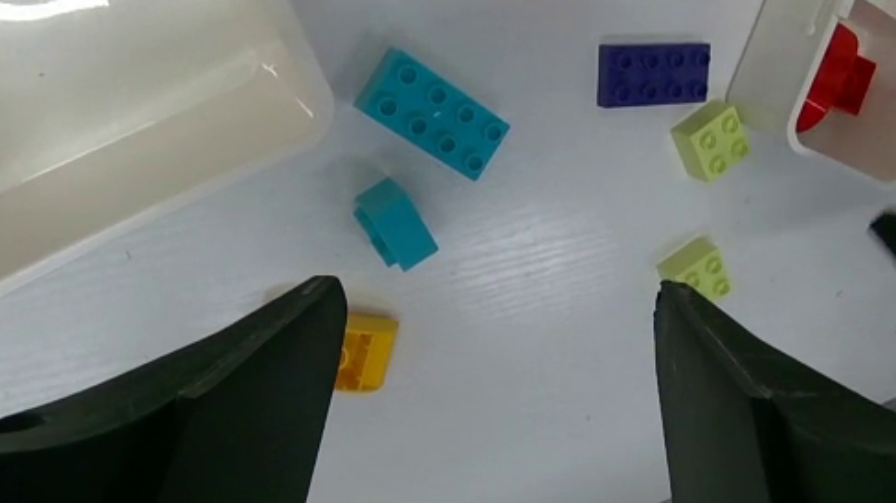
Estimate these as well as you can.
(1) To tow the dark purple brick located at 639,76 toward the nearer side edge of the picture, do you pull it left?
Solution: no
(2) Gust hitting the dark purple brick located at 639,76 on its centre-facing side: would it move left or right in the photo?
Solution: right
